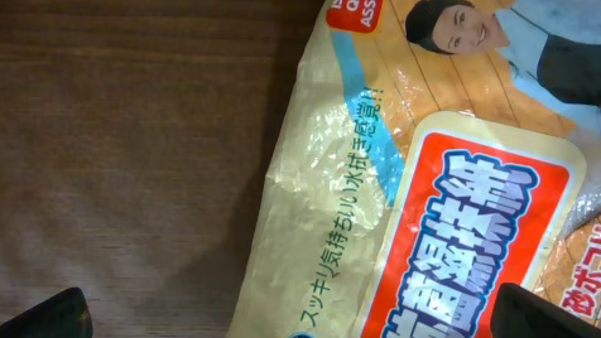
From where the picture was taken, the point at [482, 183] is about 0.130m away.
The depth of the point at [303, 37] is 0.154m.
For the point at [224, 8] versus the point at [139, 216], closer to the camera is the point at [224, 8].
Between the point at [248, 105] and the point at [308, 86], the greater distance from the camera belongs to the point at [248, 105].
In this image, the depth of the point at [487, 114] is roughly 0.128m.
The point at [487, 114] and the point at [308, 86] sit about 0.057m from each other.
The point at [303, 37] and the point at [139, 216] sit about 0.103m from each other.
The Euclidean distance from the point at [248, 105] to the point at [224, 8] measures 0.037m.
